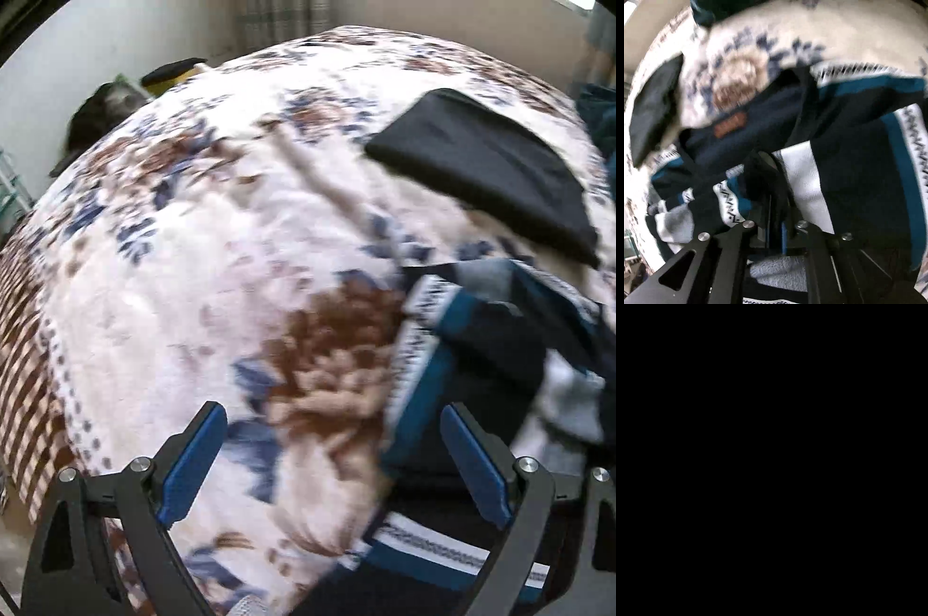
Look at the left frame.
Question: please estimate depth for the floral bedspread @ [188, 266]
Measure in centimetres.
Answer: Approximately 25.9 cm

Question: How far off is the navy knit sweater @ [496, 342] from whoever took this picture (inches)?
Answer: Approximately 6.4 in

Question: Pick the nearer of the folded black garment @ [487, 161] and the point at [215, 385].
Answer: The point at [215, 385]

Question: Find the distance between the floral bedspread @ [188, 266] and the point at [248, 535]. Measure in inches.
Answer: Approximately 9.3 in

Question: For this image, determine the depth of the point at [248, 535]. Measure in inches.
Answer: Approximately 6.1 in

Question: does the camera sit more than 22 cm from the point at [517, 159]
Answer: Yes

